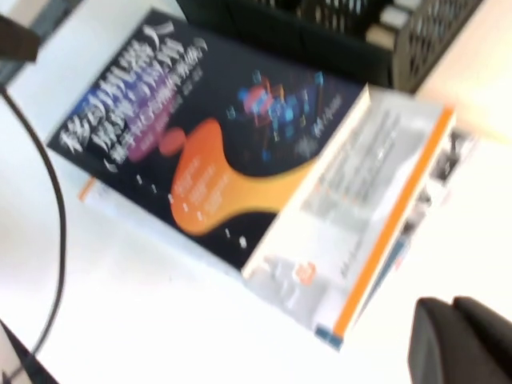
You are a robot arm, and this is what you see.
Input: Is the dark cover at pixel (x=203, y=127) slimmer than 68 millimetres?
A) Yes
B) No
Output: B
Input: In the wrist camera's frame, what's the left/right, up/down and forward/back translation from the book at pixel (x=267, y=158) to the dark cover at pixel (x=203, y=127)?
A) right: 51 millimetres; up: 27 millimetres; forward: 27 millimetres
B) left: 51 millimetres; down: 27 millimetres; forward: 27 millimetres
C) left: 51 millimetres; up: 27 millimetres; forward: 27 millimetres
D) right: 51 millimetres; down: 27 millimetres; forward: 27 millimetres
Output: C
